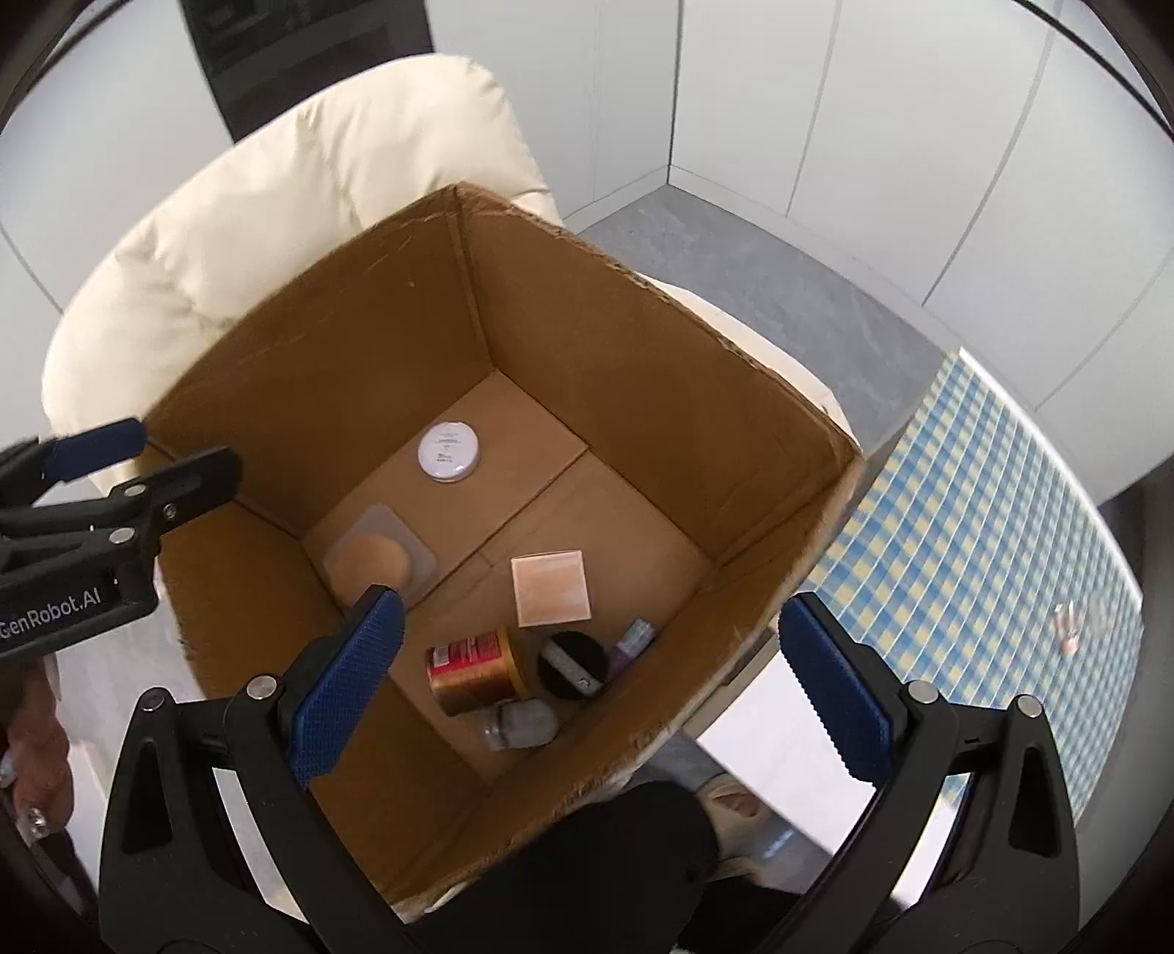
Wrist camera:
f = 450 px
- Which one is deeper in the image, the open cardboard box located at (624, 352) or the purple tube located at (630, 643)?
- the purple tube
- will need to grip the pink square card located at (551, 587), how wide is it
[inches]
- 2 inches
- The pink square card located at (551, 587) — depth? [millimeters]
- 308 millimeters
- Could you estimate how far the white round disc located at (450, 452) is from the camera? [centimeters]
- 39 centimeters
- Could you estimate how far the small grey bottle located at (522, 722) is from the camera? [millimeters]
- 295 millimeters
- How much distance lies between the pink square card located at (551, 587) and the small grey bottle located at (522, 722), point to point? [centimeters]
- 11 centimeters
